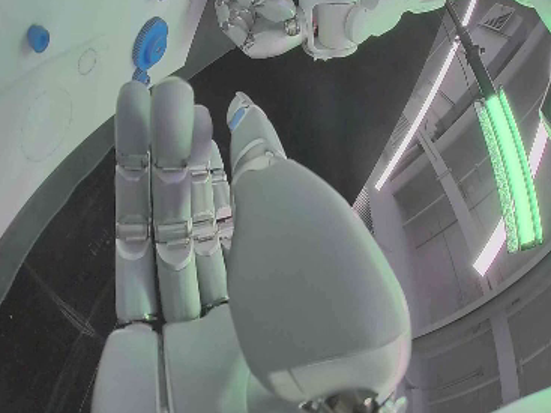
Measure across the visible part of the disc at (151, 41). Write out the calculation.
Real span ≈ 6.0 cm
Edge pixels: (138, 68), (162, 20)
Apparent span = sqrt((162 - 138)^2 + (68 - 20)^2) = 54 px
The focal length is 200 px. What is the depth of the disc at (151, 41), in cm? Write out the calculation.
Depth = focal length * real span / apparent span = 200 * 6.0 / 54 = 22.2 cm
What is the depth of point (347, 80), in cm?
111.4
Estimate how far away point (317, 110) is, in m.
1.175
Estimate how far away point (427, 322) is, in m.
1.727
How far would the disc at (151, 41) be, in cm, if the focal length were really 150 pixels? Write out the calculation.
Depth = focal length * real span / apparent span = 150 * 6.0 / 54 = 16.7 cm
